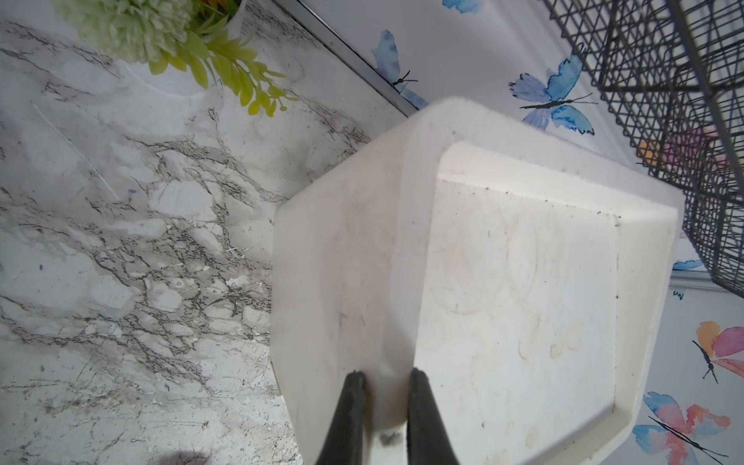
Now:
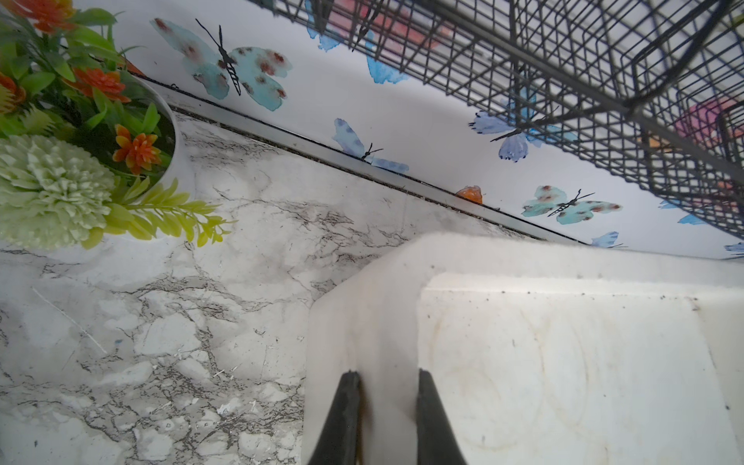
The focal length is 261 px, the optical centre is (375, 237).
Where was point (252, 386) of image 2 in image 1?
[260, 269]
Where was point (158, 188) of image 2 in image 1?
[224, 35]
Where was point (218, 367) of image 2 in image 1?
[231, 244]
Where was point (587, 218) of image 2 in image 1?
hidden
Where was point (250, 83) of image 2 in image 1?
out of view
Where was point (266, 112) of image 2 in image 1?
out of view
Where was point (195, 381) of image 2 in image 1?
[208, 250]
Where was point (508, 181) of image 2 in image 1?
hidden
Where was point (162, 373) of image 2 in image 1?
[176, 235]
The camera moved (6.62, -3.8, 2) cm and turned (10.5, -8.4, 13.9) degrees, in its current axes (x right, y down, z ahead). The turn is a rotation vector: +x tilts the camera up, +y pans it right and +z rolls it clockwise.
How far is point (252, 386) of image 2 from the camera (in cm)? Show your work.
Same point in image 1: (260, 269)
Lens distortion: small, but non-square pixels can throw off triangulation
Estimated depth ≈ 29.5 cm
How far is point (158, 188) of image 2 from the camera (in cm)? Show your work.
Same point in image 1: (224, 35)
Lens distortion: small, but non-square pixels can throw off triangulation
Estimated depth ≈ 20.5 cm
